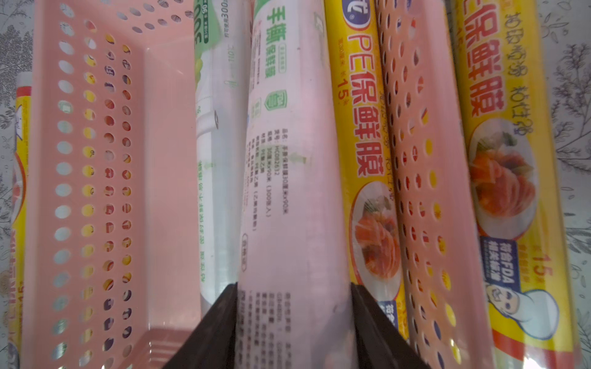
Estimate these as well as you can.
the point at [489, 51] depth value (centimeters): 13.2
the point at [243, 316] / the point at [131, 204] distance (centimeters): 18.8
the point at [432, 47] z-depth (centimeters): 10.2
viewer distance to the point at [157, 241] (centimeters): 20.9
